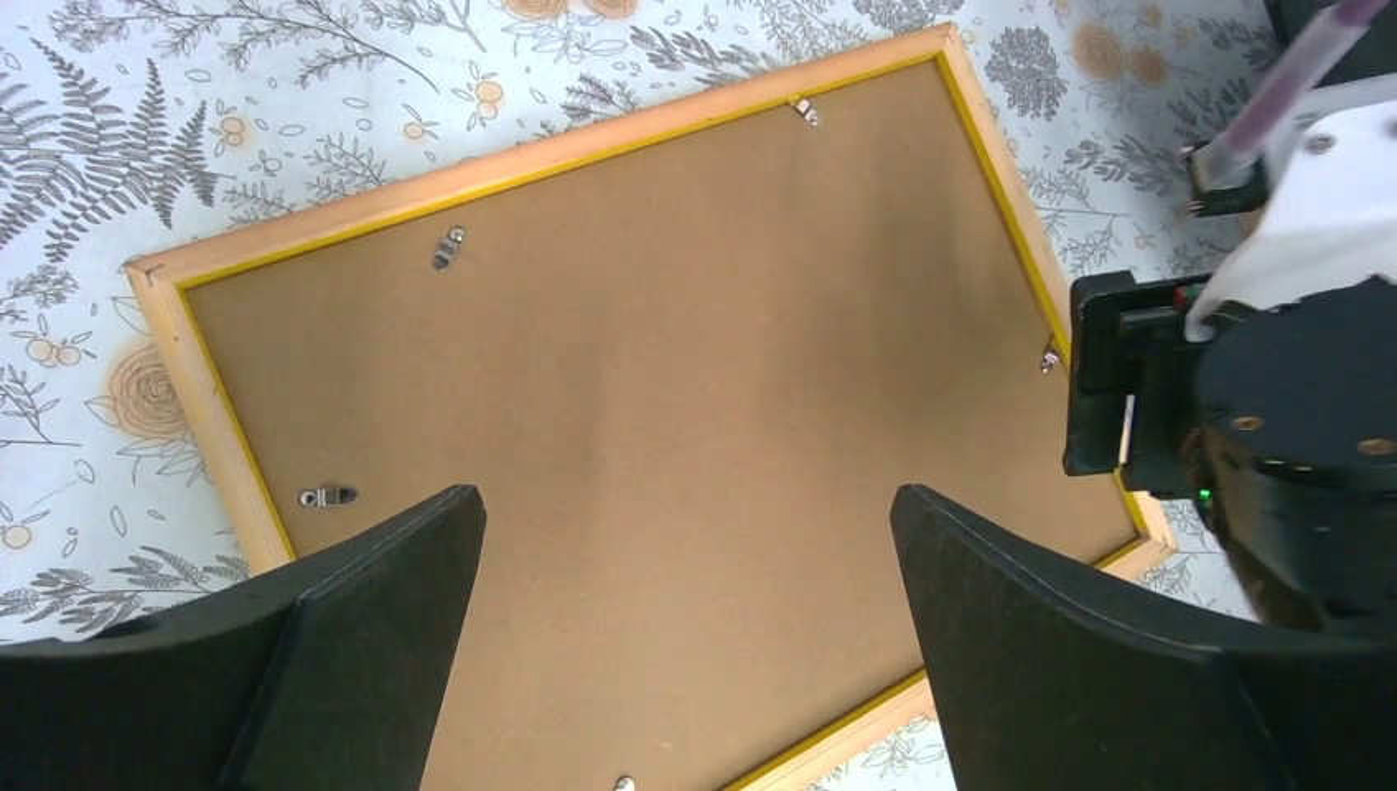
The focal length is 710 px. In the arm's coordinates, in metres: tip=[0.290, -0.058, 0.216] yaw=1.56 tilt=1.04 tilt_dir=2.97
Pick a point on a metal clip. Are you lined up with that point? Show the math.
Metal clip: at (327, 495)
Spot straight below the gripper: (587, 498)
Gap right in the picture ~ -0.116 m
Gap up in the picture ~ 0.000 m
Picture right, in the arm's axes = (cos(yaw), sin(yaw)) = (cos(1.56), sin(1.56)) = (0.011, 1.000)
Picture up, in the arm's axes = (-sin(yaw), cos(yaw)) = (-1.000, 0.011)
Move = gap right * picture right + gap up * picture up = -0.116 * (0.011, 1.000) + 0.000 * (-1.000, 0.011) = (-0.001, -0.116) m
New position = tip + move = (0.290, -0.058) + (-0.001, -0.116) = (0.289, -0.174) m
Length of the move = sqrt((-0.001)**2 + (-0.116)**2) = 0.116 m
Lined up (within 0.02 m)? 0.116 >= 0.02, so no
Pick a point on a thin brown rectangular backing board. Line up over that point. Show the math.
Thin brown rectangular backing board: at (720, 338)
Spot straight below the gripper: (587, 498)
Gap right in the picture ~ 0.066 m
Gap up in the picture ~ 0.083 m
Picture right, in the arm's axes = (cos(yaw), sin(yaw)) = (cos(1.56), sin(1.56)) = (0.011, 1.000)
Picture up, in the arm's axes = (-sin(yaw), cos(yaw)) = (-1.000, 0.011)
Move = gap right * picture right + gap up * picture up = 0.066 * (0.011, 1.000) + 0.083 * (-1.000, 0.011) = (-0.082, 0.067) m
New position = tip + move = (0.290, -0.058) + (-0.082, 0.067) = (0.208, 0.009) m
Length of the move = sqrt((-0.082)**2 + 0.067**2) = 0.106 m
Lined up to begin with (within 0.02 m)? 0.106 >= 0.02, so no
